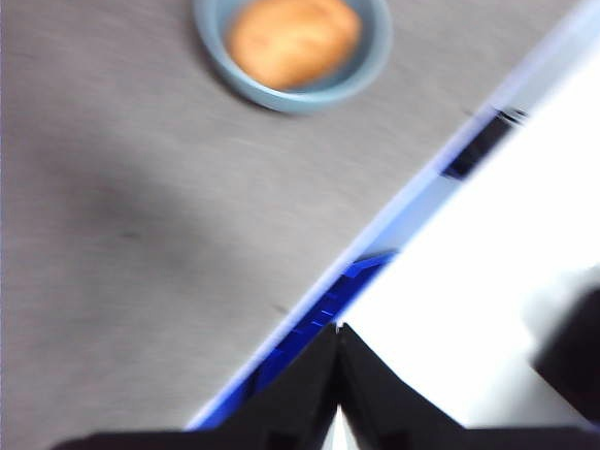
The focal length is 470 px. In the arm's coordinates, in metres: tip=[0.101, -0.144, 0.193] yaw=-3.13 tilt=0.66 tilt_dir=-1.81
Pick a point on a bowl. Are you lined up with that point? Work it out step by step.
Bowl: pixel (299, 98)
Going straight down, the gripper lands at: (284, 369)
Offset right in the image ≈ 0.001 m
Offset up in the image ≈ 0.164 m
Image right, in the arm's axes = (cos(yaw), sin(yaw)) = (cos(-3.13), sin(-3.13)) = (-1.000, -0.012)
Image up, in the arm's axes = (-sin(yaw), cos(yaw)) = (0.012, -1.000)
Move = offset right × image right + offset up × image up = 0.001 × (-1.000, -0.012) + 0.164 × (0.012, -1.000) = (0.001, -0.164) m
Target = tip + move = (0.101, -0.144) + (0.001, -0.164) = (0.102, -0.308) m
Length of the move = √(0.001² + (-0.164)²) = 0.164 m
Lined up (within 0.02 m)? 0.164 ≥ 0.02, so no
